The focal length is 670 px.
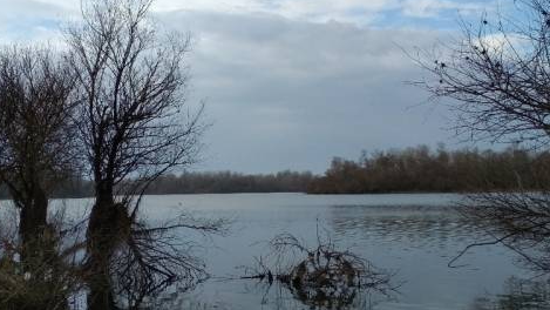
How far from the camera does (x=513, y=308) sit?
17672mm

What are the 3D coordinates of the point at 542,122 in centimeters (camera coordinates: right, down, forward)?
(241, -29, 638)

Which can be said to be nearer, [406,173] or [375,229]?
[375,229]

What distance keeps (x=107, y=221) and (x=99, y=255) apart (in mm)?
1762

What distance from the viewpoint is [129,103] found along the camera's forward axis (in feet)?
67.3

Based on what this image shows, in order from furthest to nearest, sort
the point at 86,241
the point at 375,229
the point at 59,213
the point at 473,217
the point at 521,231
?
the point at 375,229 → the point at 59,213 → the point at 86,241 → the point at 473,217 → the point at 521,231

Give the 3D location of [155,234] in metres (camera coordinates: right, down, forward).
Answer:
(-3.76, 2.49, 20.92)

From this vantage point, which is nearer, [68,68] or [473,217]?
[473,217]

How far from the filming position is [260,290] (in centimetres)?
2200

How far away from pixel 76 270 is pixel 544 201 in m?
12.0

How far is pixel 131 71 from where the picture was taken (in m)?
21.0

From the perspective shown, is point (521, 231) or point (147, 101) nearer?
point (521, 231)

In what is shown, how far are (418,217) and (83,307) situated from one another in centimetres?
3027

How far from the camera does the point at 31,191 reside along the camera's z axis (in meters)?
22.8

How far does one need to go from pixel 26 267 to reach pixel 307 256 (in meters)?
10.9

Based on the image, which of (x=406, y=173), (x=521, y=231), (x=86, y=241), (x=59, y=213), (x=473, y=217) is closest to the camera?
(x=521, y=231)

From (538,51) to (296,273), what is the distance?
16981 mm

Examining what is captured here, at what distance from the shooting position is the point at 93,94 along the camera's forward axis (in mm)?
20532

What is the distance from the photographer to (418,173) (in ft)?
239

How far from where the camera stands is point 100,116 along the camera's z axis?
20.4 metres

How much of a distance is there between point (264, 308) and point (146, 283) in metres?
3.86

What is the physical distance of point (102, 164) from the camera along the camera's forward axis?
20.5 metres

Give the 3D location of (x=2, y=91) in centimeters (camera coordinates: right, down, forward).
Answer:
(-968, -228, 2329)
